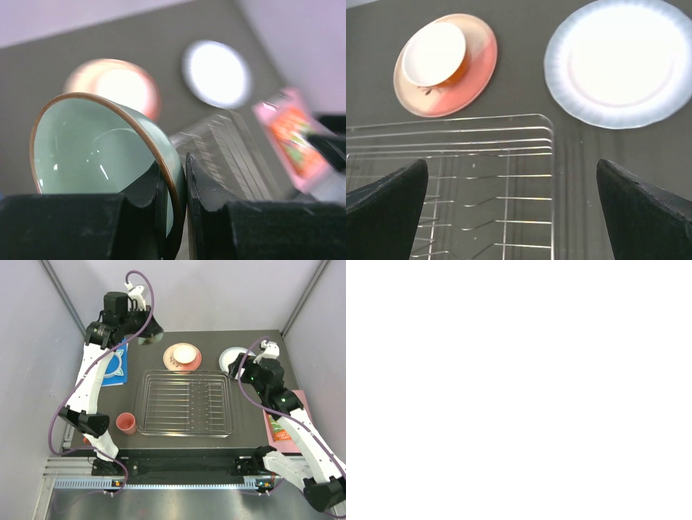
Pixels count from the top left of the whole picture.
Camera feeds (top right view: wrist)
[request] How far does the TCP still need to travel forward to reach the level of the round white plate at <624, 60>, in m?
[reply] 0.260 meters.
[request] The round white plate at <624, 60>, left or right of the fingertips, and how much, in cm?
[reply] Right: 15.7 centimeters.
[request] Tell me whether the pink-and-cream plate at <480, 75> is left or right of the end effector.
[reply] Left.
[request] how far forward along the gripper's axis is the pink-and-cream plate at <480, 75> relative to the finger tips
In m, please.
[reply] 0.305 meters.
